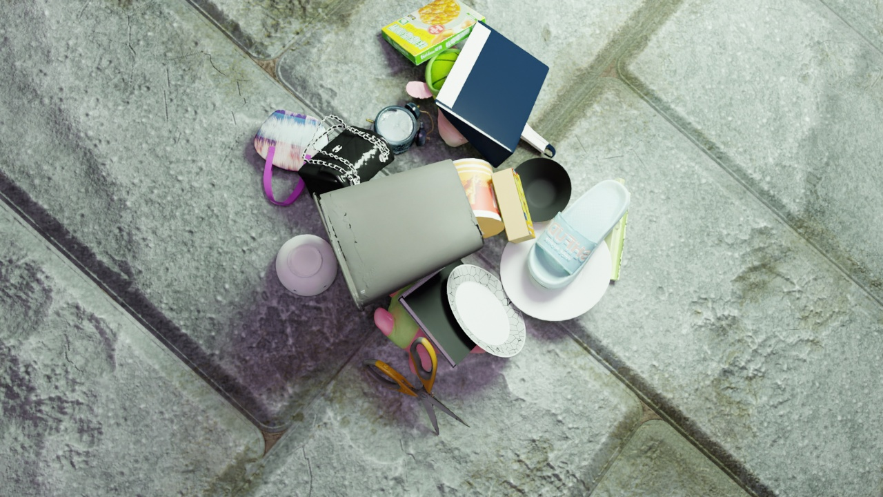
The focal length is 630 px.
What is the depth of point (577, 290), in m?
1.198
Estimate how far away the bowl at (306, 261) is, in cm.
114.9
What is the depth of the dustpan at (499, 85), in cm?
122.9
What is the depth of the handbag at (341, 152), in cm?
113.9
